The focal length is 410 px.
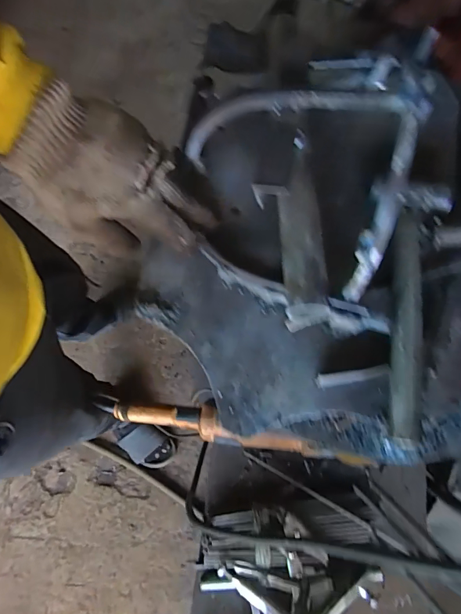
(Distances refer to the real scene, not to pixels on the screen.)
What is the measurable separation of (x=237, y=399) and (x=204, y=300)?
3.60 inches

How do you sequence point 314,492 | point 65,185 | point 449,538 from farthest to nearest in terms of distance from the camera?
point 449,538 > point 314,492 > point 65,185

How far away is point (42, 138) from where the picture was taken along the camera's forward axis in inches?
10.47

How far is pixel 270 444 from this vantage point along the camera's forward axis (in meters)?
0.60

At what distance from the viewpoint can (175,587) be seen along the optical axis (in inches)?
40.09

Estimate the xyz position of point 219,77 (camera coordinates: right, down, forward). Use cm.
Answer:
(-1.1, -24.5, 43.9)

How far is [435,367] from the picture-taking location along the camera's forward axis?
1.132 feet

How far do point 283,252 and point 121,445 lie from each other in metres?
0.94

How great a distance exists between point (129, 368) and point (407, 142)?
3.403ft

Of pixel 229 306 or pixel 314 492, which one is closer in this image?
pixel 229 306

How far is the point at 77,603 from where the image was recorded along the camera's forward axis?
1.02m

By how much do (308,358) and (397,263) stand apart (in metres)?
0.11

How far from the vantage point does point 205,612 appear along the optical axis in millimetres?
554

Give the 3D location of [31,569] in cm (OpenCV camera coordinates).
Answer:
(-50.8, 66.7, 104.8)

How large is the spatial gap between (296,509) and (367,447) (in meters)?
0.28

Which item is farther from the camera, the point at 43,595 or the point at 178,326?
the point at 43,595

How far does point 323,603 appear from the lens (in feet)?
1.57

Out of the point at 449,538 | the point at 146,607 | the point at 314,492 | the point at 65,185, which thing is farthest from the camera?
the point at 146,607

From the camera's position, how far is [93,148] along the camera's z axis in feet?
0.93

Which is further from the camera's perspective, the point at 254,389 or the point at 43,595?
the point at 43,595

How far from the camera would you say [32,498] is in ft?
3.59

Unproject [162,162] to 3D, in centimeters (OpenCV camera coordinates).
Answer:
(-5.1, -10.9, 31.1)

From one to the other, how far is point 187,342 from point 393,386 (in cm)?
16.7
